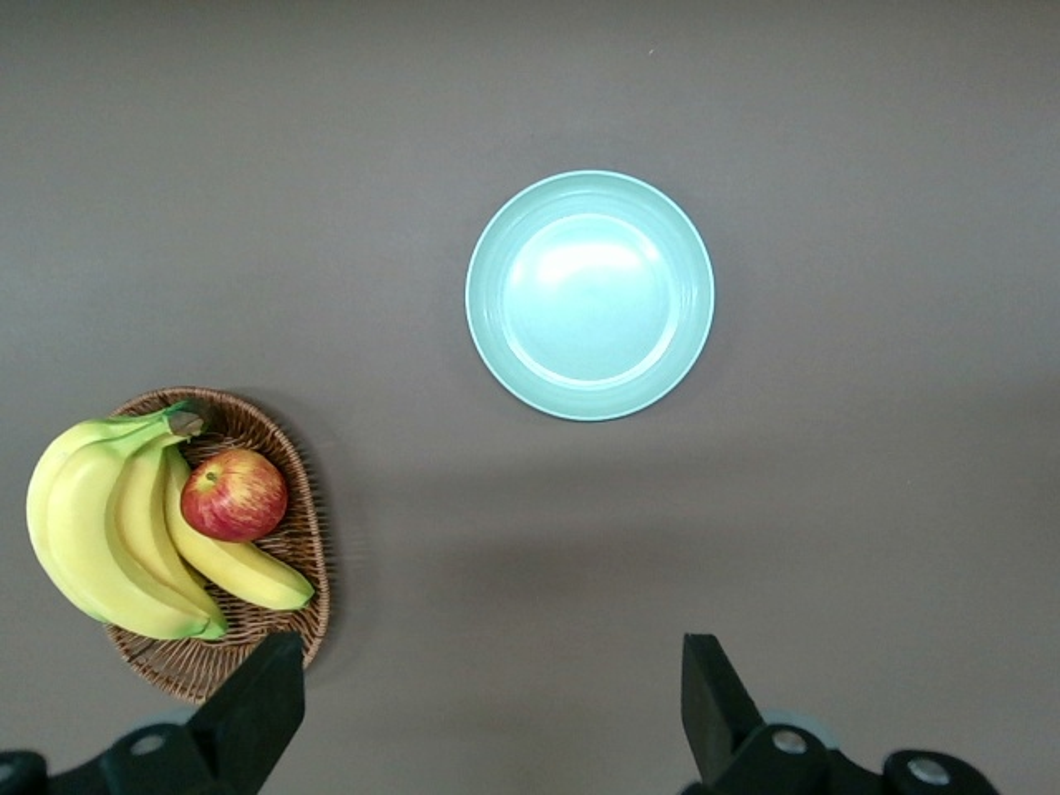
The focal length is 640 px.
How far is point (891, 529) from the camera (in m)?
0.545
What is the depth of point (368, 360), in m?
0.551
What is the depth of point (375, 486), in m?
0.563
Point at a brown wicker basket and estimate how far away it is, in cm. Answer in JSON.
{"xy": [189, 666], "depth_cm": 57.0}
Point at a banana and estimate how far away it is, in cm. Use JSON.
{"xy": [240, 570], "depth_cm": 52.5}
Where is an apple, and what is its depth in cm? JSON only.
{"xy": [234, 497], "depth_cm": 49.4}
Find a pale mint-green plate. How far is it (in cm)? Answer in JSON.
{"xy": [590, 280], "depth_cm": 53.0}
